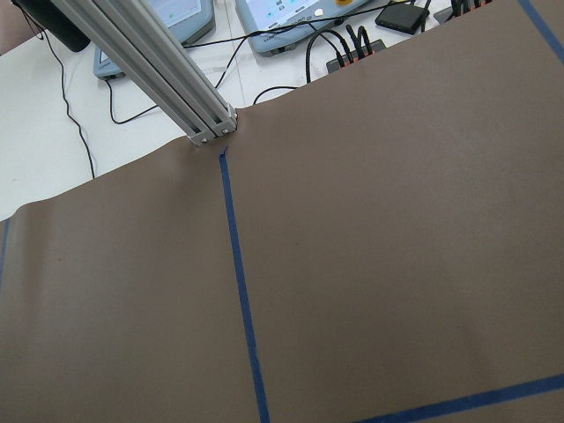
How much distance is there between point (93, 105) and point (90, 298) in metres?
0.522

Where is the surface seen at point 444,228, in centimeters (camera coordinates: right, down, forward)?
(15.8, 1.8, 39.9)

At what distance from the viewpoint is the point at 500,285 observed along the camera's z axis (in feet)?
1.186

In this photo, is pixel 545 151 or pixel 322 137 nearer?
pixel 545 151

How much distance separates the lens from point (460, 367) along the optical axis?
13.69 inches

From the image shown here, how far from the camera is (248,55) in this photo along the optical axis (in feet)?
2.491

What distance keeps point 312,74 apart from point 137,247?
0.392 meters

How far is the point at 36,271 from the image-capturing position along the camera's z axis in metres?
0.593

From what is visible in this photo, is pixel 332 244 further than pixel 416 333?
Yes

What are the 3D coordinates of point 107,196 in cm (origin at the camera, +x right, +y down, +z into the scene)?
(-25.9, -1.9, 59.9)

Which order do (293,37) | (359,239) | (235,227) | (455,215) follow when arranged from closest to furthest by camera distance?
1. (455,215)
2. (359,239)
3. (235,227)
4. (293,37)

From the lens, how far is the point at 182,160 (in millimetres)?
568

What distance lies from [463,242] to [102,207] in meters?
0.483

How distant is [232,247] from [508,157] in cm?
31.0

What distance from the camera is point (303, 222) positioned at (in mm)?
460

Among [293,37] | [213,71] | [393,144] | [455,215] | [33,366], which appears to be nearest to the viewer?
[455,215]

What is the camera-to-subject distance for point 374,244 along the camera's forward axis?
1.378 ft

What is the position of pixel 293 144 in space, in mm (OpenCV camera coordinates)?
(13, -81, 508)

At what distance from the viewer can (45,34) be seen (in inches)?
42.75

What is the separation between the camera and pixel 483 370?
13.42 inches

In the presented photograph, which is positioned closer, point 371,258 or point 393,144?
point 371,258

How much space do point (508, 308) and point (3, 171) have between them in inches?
40.31

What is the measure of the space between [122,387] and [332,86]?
44.0 centimetres
